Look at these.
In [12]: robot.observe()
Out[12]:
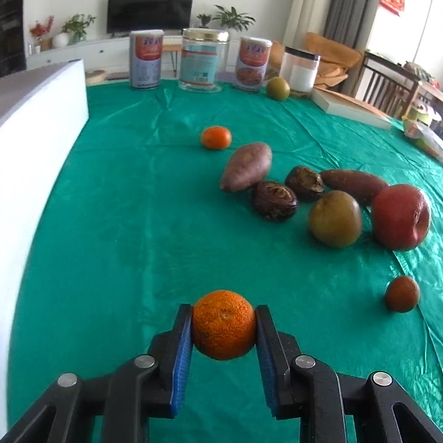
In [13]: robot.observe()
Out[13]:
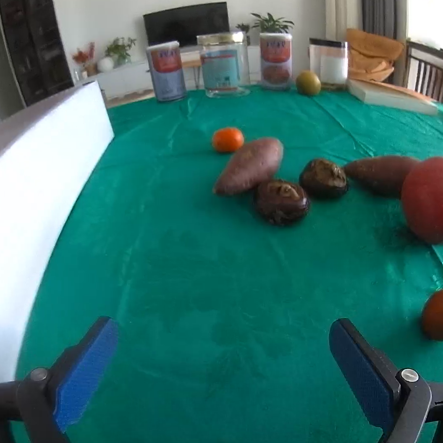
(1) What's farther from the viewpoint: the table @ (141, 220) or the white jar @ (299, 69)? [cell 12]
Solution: The white jar is farther.
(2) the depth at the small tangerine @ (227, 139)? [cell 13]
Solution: It's about 26 cm away.
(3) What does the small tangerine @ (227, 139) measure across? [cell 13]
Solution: About 3 cm across.
